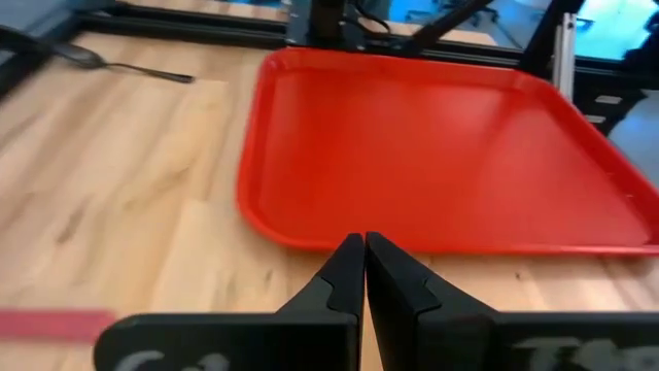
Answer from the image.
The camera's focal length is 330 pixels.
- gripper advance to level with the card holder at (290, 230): No card holder in view.
- approach-axis distance from the jaw tips to the tray at (432, 145): 304 mm.
